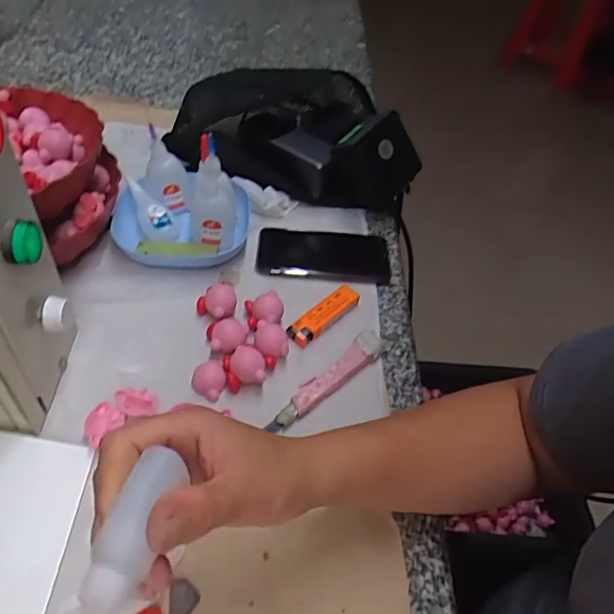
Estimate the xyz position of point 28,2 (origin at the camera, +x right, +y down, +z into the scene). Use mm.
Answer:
(-534, -584, 994)

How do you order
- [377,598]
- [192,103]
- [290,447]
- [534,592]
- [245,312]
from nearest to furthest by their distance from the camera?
[290,447]
[377,598]
[534,592]
[245,312]
[192,103]

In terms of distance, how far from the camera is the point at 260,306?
0.479 m

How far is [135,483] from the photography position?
0.216 metres

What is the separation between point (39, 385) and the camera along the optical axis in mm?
392

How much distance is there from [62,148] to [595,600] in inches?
20.96

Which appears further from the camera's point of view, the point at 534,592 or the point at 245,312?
the point at 245,312

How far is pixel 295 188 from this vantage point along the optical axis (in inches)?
23.59

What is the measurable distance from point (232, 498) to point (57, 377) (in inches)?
9.98

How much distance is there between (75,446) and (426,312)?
103.6 centimetres

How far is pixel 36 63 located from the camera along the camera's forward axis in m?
0.805

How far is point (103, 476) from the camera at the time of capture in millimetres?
227

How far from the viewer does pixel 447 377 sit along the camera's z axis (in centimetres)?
122.3

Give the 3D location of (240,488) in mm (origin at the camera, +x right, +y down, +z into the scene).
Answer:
(-31, 85, 246)

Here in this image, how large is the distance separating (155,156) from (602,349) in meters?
0.441

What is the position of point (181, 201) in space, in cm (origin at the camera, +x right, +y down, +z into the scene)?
(-13.8, -11.6, 57.4)

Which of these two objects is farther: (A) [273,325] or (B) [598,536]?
(A) [273,325]

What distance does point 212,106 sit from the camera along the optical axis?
0.639m

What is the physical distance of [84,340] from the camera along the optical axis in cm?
46.0

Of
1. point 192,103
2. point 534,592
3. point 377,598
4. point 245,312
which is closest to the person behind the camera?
point 377,598

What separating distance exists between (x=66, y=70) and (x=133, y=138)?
0.246m

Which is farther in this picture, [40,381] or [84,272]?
[84,272]

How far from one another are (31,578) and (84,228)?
0.968ft
